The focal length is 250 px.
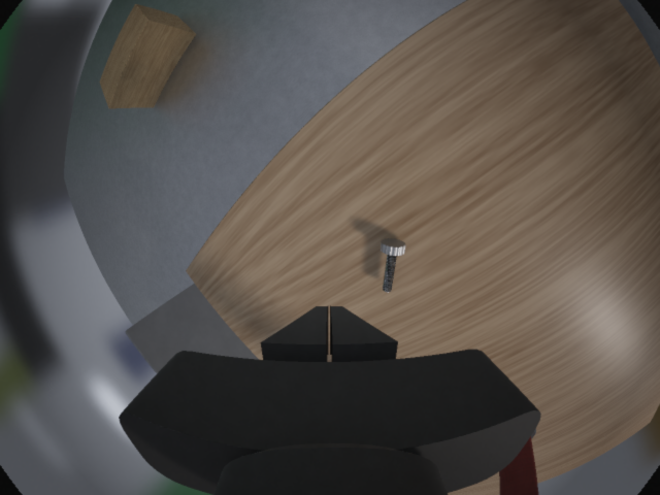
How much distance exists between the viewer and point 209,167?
4.570ft

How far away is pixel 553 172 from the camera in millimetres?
156

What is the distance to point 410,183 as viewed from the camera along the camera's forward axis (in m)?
0.212

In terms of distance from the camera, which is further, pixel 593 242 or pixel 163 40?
pixel 163 40

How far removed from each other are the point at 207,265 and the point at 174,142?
1635 millimetres

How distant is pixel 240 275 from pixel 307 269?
4.27 inches

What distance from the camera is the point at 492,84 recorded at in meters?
0.151

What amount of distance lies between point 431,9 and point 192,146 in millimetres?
1624

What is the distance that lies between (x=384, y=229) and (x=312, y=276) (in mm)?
102

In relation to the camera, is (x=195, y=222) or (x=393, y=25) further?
(x=195, y=222)

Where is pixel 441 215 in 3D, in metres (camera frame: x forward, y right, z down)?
(0.212, 0.105, -0.030)

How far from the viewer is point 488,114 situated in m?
0.164

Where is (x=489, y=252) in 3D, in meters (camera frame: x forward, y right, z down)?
(0.207, 0.157, 0.005)

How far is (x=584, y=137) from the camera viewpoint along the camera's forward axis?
0.420 feet

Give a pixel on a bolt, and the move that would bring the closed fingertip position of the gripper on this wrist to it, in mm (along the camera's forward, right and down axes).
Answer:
[391,250], offset (86, 56, -37)

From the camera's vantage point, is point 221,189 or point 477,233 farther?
point 221,189

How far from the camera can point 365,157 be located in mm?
217

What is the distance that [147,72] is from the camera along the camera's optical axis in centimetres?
105.3
